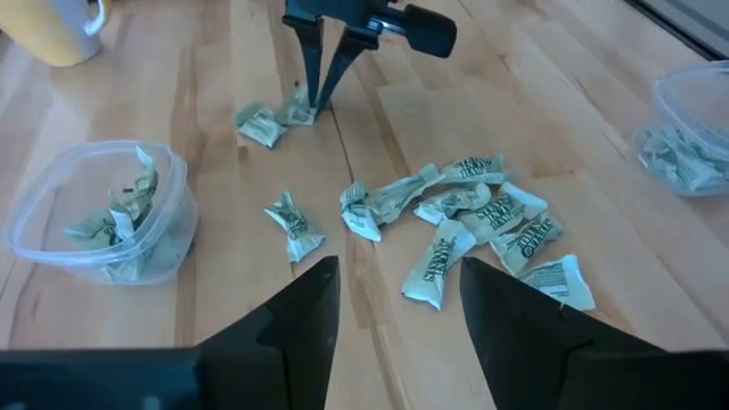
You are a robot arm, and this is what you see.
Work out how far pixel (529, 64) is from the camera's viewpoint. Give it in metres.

0.360 metres.

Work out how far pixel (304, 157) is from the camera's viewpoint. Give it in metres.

0.299 metres.

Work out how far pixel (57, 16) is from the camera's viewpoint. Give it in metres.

0.349 metres.

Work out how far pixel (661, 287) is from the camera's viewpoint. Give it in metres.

0.224 metres.

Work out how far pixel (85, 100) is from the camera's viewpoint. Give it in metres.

0.354 metres.

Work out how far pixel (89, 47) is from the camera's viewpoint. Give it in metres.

0.387 metres.

